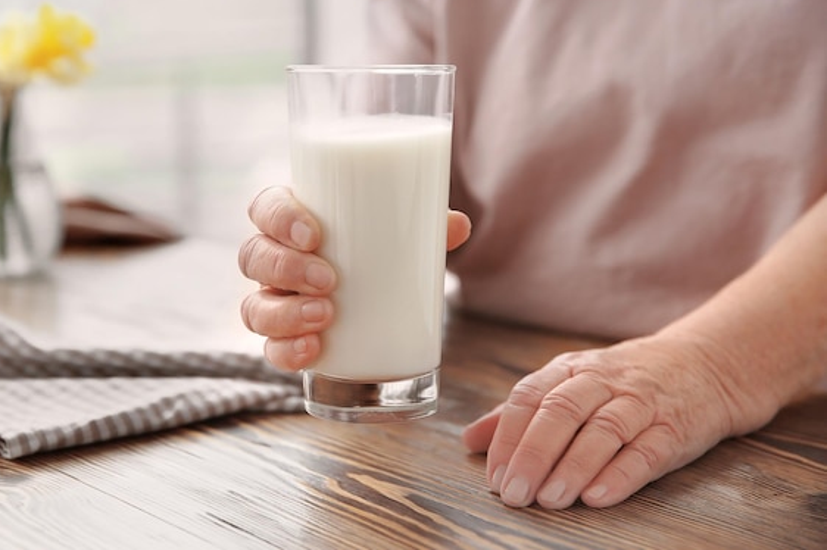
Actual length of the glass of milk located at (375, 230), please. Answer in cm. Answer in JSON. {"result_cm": 14.9}
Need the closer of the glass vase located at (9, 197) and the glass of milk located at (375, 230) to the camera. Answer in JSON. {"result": "glass of milk"}
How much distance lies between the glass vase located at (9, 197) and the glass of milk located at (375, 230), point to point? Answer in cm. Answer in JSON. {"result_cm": 54.5}
